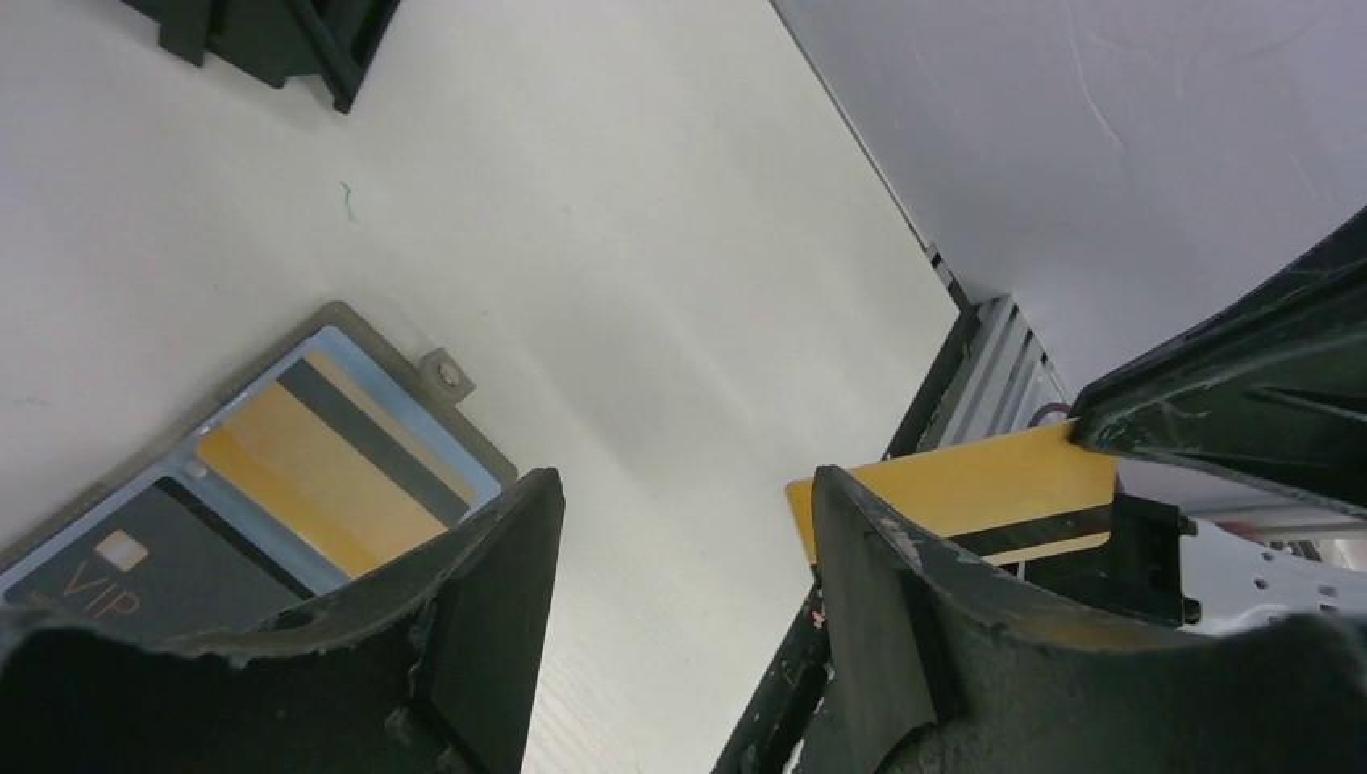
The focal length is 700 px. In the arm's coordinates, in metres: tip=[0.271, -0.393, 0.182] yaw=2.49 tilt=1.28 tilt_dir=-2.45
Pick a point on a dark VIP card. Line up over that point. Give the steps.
Dark VIP card: pixel (163, 576)
Where the gripper would land: (430, 545)
Gap right in the picture ≈ -0.086 m
Gap up in the picture ≈ -0.015 m
Picture right, in the arm's axes = (cos(yaw), sin(yaw)) = (cos(2.49), sin(2.49)) = (-0.795, 0.606)
Picture up, in the arm's axes = (-sin(yaw), cos(yaw)) = (-0.606, -0.795)
Move = gap right × picture right + gap up × picture up = -0.086 × (-0.795, 0.606) + (-0.015) × (-0.606, -0.795) = (0.077, -0.040) m
Goal = tip + move = (0.271, -0.393) + (0.077, -0.040) = (0.348, -0.433) m
Distance to move = √(0.077² + (-0.040)²) = 0.087 m
Lined up before the move (within 0.02 m)? 0.087 ≥ 0.02, so no
